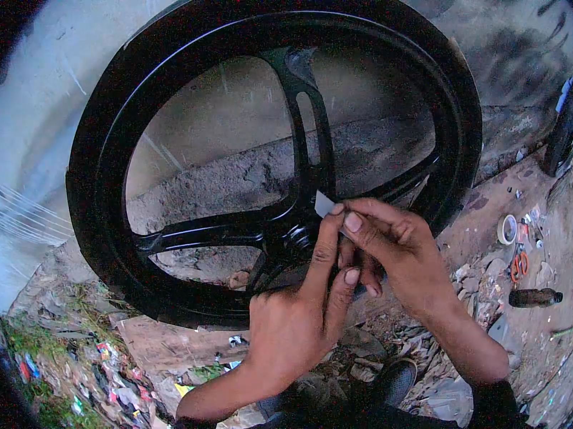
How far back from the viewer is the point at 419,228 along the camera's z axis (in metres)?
0.170

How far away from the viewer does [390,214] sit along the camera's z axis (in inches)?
7.27

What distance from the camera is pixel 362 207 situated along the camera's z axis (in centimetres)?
19.5

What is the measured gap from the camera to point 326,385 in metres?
0.430

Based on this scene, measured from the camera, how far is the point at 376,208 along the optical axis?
0.625 ft

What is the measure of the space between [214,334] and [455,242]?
0.663 meters

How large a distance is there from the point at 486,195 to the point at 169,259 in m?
0.835

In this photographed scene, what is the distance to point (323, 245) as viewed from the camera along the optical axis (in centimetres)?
18.7

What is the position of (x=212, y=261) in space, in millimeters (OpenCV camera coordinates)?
(-169, 104, 473)

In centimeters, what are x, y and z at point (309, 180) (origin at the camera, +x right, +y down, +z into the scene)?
(3.5, -5.0, 32.4)

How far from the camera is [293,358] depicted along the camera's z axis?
16.5 cm

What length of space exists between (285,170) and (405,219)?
19.0 centimetres

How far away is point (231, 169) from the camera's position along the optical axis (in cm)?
30.1

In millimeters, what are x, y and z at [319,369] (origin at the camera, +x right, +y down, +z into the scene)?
(74, 397, 454)

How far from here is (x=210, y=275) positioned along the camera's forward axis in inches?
20.49
